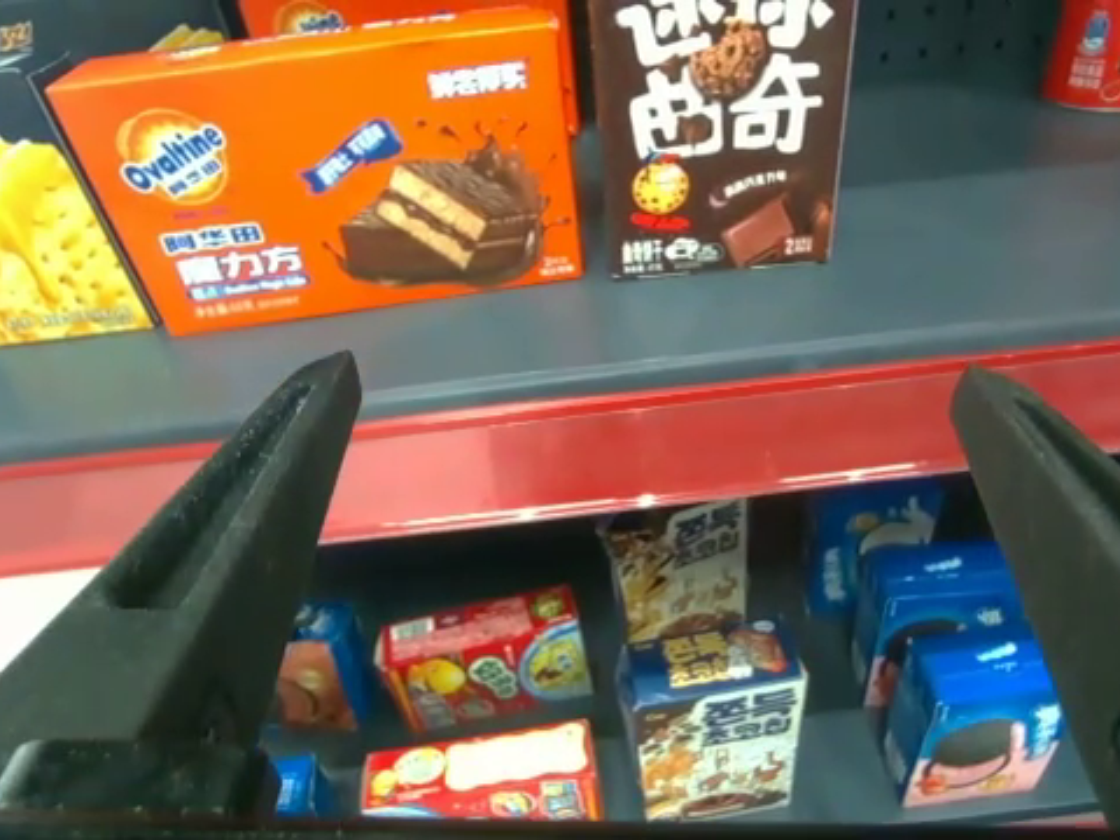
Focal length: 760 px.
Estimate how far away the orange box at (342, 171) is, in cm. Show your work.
True span: about 17.4 cm
Endpoints: (101, 201), (568, 144)
Span in pixels = sqrt((568 - 101)^2 + (201 - 144)^2) = 470 px
Distance from the camera = focal length * true span / span in pixels = 760 * 17.4 / 470 = 28.1 cm
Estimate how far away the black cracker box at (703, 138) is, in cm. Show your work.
True span: about 9.0 cm
Endpoints: (603, 138), (841, 138)
Span in pixels = 841 - 603 = 238 px
Distance from the camera = focal length * true span / span in pixels = 760 * 9.0 / 238 = 28.7 cm
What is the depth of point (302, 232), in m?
0.29
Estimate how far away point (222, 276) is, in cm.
30.1
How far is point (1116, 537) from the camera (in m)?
0.09
